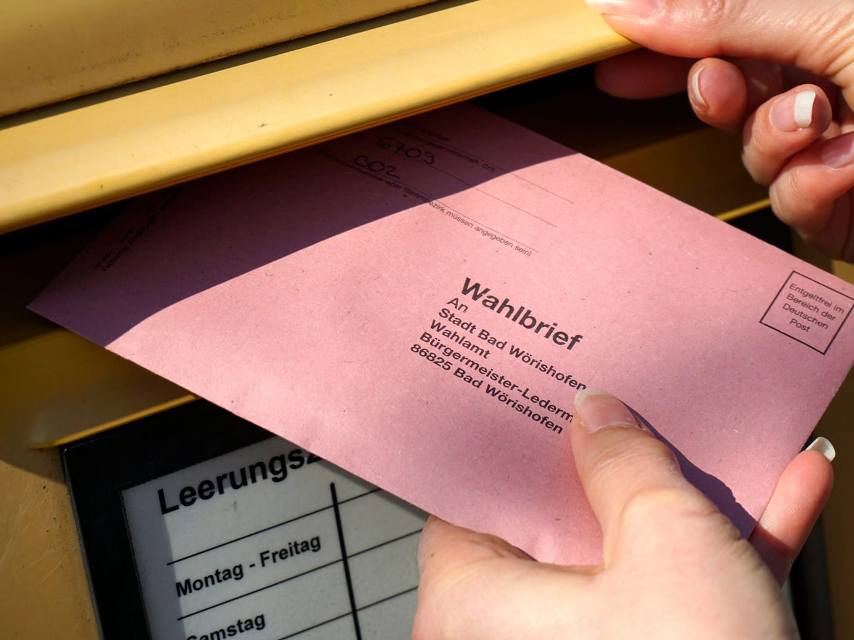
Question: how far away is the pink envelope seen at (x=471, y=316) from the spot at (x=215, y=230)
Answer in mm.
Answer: 61

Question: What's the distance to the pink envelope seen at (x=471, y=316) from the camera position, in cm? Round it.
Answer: 25

